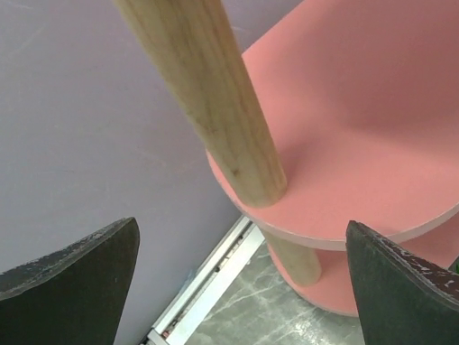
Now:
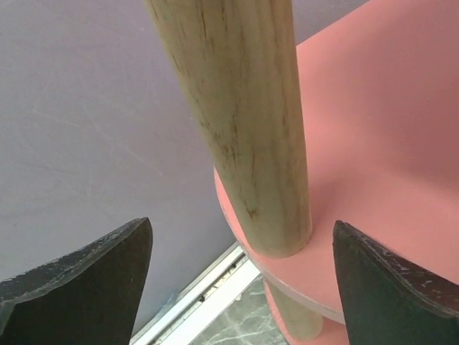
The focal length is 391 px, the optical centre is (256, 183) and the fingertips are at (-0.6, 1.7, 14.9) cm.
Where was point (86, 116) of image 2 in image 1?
[96, 125]
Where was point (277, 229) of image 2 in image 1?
[257, 183]
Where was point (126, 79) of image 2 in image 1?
[124, 88]
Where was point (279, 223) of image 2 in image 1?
[257, 177]
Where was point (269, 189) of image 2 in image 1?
[243, 152]
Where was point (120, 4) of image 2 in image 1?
[109, 29]
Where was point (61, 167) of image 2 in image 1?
[82, 169]
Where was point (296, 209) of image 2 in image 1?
[267, 165]
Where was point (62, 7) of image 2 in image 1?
[66, 40]
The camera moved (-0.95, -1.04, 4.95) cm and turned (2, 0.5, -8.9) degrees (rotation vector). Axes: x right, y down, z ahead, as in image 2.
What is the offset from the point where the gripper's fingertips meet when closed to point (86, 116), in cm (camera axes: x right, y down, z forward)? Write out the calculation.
Match in image 1: (96, 125)
Lens distortion: small
Without the rotation = (96, 125) rotated by (-2, -0.5, 8.9) degrees = (103, 114)
Shift in x = 103 - 86 = 17 px
Pixels from centre = 103 - 256 = -153 px
Depth = (focal length * move right - pixels from centre * move ahead) / shift = (391 * (-0.95) - (-153) * 4.95) / 17 = (-371.45 - (-757.35)) / 17 = 385.9 / 17 = 22.7 cm
Right of the camera = (x - centre x) * depth / focal length = (86 - 256) * 22.7 / 391 = -9.9 cm
Down from the camera = (y - centre y) * depth / focal length = (116 - 183) * 22.7 / 391 = -3.9 cm
Offset = (right, down, depth) - fingertips = (-9.9, -3.9, 22.7) - (-0.6, 1.7, 14.9) = (-9.3, -5.6, 7.8) cm
If I closed now, would that point be between the fingertips? no
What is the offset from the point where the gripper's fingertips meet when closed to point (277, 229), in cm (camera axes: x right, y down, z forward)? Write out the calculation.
Match in image 1: (257, 183)
Lens distortion: small
Without the rotation = (257, 183) rotated by (-2, -0.5, 8.9) degrees = (253, 196)
Shift in y = 196 - 229 = -33 px
Pixels from centre = 196 - 183 = 13 px
Depth = (focal length * move down - pixels from centre * move ahead) / shift = (391 * (-1.04) - 13 * 4.95) / (-33) = (-406.64 - 64.35) / (-33) = -470.99 / (-33) = 14.3 cm
Right of the camera = (x - centre x) * depth / focal length = (277 - 256) * 14.3 / 391 = 0.8 cm
Down from the camera = (y - centre y) * depth / focal length = (229 - 183) * 14.3 / 391 = 1.7 cm
Offset = (right, down, depth) - fingertips = (0.8, 1.7, 14.3) - (-0.6, 1.7, 14.9) = (1.4, 0.0, -0.6) cm
If I closed now, would that point be between the fingertips? yes
